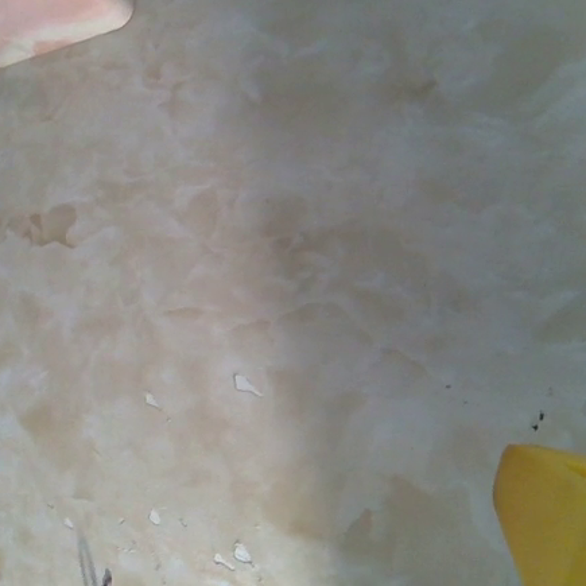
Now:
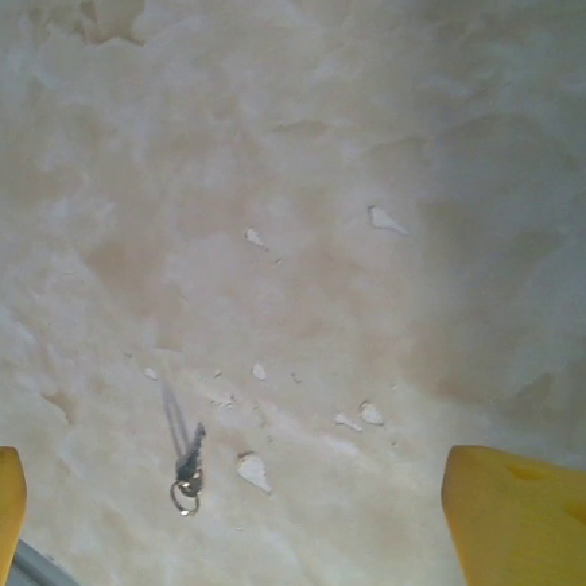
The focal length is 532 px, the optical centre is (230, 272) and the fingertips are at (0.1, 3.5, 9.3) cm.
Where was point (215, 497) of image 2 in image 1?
out of view
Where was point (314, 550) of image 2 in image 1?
out of view
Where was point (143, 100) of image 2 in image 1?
[72, 289]
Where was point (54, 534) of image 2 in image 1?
out of view
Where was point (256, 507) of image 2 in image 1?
out of view
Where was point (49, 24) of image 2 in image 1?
[6, 230]
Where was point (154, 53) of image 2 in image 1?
[81, 254]
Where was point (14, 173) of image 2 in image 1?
out of view
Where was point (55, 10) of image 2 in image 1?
[12, 219]
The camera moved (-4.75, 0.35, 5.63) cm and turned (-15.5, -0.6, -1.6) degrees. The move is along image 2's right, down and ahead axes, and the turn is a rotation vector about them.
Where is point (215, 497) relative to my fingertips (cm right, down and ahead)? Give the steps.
Same point in image 1: out of view, so can't triangulate
Depth by eye ~ 22.9 cm
Right of the camera = (x - centre x) * depth / focal length = (215 - 230) * 22.9 / 532 = -0.6 cm
Down from the camera = (y - centre y) * depth / focal length = (497 - 272) * 22.9 / 532 = 9.7 cm
From the fingertips = (right, down, depth) - fingertips = (-0.6, 9.7, 22.9) - (0.1, 3.5, 9.3) = (-0.7, 6.2, 13.6) cm
Between the fingers? no
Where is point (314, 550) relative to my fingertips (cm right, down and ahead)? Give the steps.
Same point in image 1: out of view, so can't triangulate
Depth by eye ~ 20.8 cm
Right of the camera = (x - centre x) * depth / focal length = (314 - 230) * 20.8 / 532 = 3.3 cm
Down from the camera = (y - centre y) * depth / focal length = (550 - 272) * 20.8 / 532 = 10.9 cm
From the fingertips = (right, down, depth) - fingertips = (3.3, 10.9, 20.8) - (0.1, 3.5, 9.3) = (3.2, 7.4, 11.5) cm
Between the fingers? no
